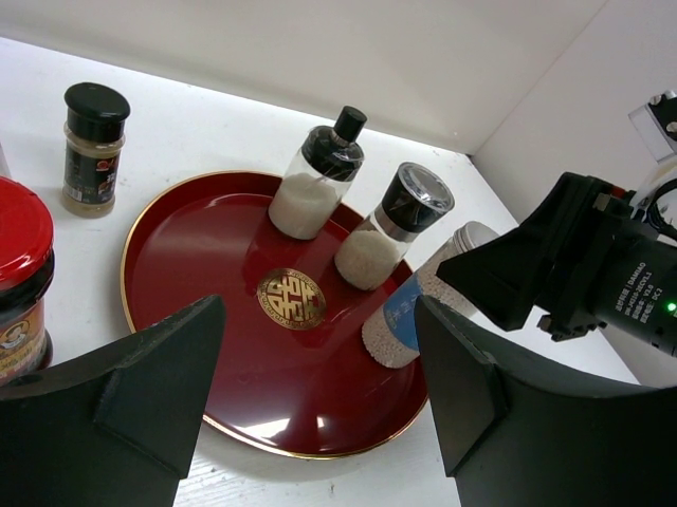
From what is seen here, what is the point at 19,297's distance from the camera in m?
0.17

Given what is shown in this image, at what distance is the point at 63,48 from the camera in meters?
0.51

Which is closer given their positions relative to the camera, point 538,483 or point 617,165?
point 538,483

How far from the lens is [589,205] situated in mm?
223

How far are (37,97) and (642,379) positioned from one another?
89.2 centimetres

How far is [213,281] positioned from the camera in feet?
1.19

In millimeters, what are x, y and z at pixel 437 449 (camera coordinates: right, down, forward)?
(95, 169, 364)

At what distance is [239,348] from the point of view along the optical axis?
13.11 inches

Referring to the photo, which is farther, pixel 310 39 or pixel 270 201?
pixel 310 39

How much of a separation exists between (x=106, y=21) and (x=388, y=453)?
583 millimetres

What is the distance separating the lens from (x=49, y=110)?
40.4 centimetres

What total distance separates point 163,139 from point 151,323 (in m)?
0.24

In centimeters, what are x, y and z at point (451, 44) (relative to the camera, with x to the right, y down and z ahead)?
(19.8, -35.3, 67.2)

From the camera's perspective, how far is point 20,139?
366mm

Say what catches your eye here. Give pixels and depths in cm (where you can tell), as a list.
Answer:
- red-capped jar (19, 269): 16.2 cm
- silver-capped bottle (407, 312)
- pourer bottle (314, 174): 38.9 cm

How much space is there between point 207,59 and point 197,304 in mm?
550

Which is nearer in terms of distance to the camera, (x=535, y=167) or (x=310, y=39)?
(x=310, y=39)

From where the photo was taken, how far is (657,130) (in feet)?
0.74
